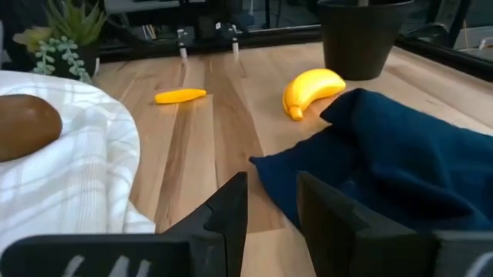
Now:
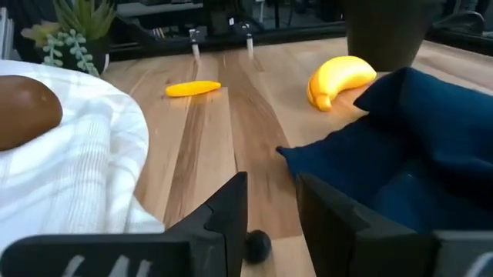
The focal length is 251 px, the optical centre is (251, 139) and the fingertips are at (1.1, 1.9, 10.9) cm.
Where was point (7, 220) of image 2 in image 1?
[25, 224]
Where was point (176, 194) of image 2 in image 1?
[164, 199]
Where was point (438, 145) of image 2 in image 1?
[376, 159]
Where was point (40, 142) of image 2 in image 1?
[45, 153]
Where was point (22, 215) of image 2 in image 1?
[39, 219]
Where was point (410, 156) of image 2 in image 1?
[357, 166]
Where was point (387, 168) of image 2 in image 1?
[339, 175]
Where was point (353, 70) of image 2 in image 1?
[324, 81]
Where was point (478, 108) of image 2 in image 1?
[410, 127]
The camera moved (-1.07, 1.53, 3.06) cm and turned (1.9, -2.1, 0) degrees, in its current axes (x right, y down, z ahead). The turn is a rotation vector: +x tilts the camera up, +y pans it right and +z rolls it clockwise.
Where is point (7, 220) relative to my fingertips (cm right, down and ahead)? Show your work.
Same point in image 1: (25, 224)
Lens distortion: small
Corrected for the turn = (25, 224) rotated by (-1.9, 2.1, 0) degrees = (39, 231)
Disparity in x = 39 - 7 = 32 px
Pixels from centre = 39 - 251 = -212 px
Depth = (focal length · move right - pixels from centre · move ahead) / disparity = (251 · (-1.07) - (-212) · 3.06) / 32 = (-268.57 - (-648.72)) / 32 = 380.15 / 32 = 11.9 cm
Right of the camera = (x - centre x) · depth / focal length = (7 - 251) · 11.9 / 251 = -11.6 cm
Down from the camera = (y - centre y) · depth / focal length = (220 - 139) · 11.9 / 251 = 3.8 cm
Offset = (right, down, depth) - fingertips = (-11.6, 3.8, 11.9) - (1.1, 1.9, 10.9) = (-12.7, 1.9, 1.0) cm
Between the fingers? no
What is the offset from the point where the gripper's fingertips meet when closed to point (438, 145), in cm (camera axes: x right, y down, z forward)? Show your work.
Same point in image 1: (376, 159)
Lens distortion: small
Corrected for the turn = (376, 159) rotated by (-1.9, 2.1, 0) degrees = (388, 168)
Disparity in x = 388 - 438 = -50 px
Pixels from centre = 388 - 251 = 137 px
Depth = (focal length · move right - pixels from centre · move ahead) / disparity = (251 · (-1.07) - 137 · 3.06) / (-50) = (-268.57 - 419.22) / (-50) = -687.79 / (-50) = 13.8 cm
Right of the camera ≈ 10.5 cm
Down from the camera ≈ 0.3 cm
Offset = (right, down, depth) - fingertips = (10.5, 0.3, 13.8) - (1.1, 1.9, 10.9) = (9.4, -1.6, 2.9) cm
Between the fingers? no
